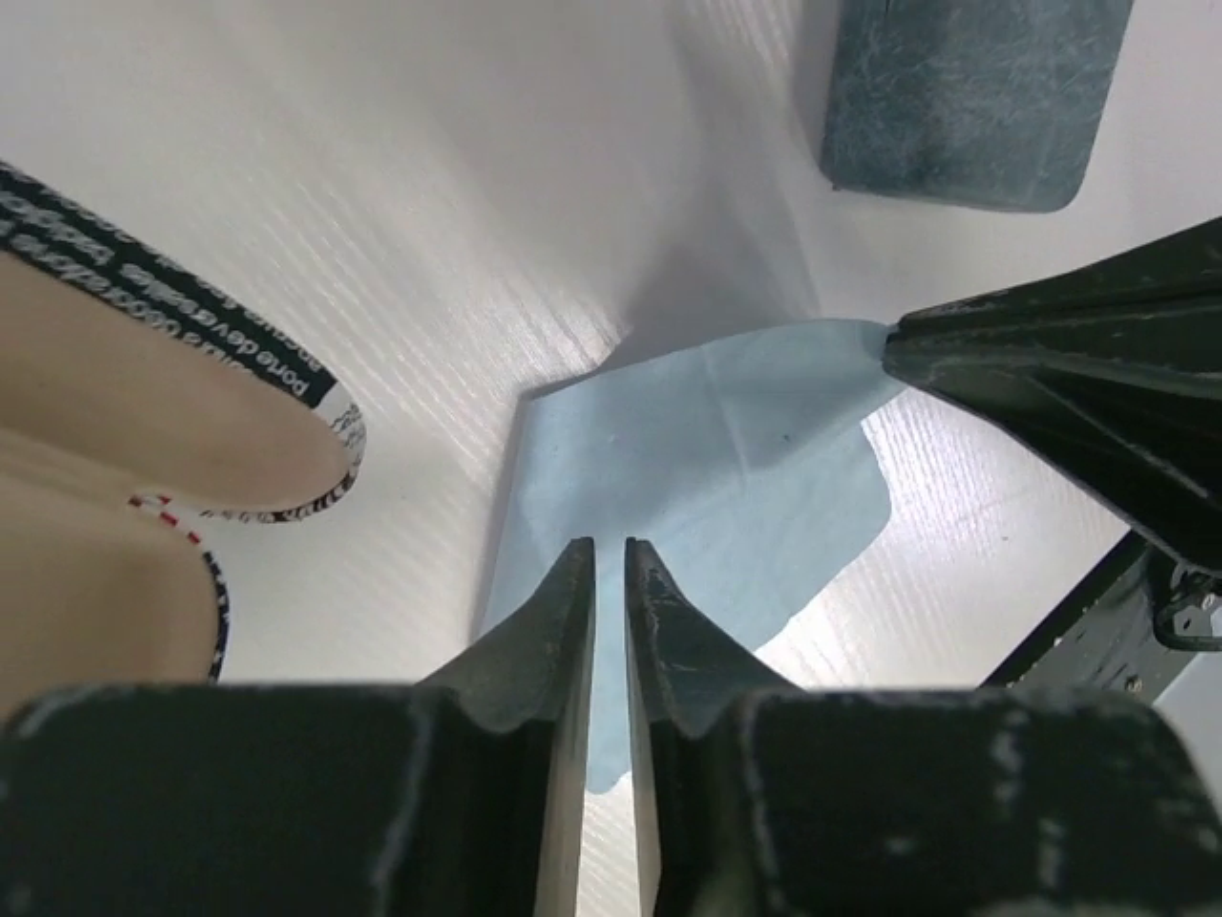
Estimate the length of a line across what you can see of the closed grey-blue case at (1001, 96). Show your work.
Actual size ≈ 6.9 cm
Edge pixels: (833, 76), (1100, 109)
Apparent size = sqrt((1100 - 833)^2 + (109 - 76)^2) = 269 px
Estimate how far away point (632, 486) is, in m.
0.194
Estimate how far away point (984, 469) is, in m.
0.274
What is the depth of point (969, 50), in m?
0.162
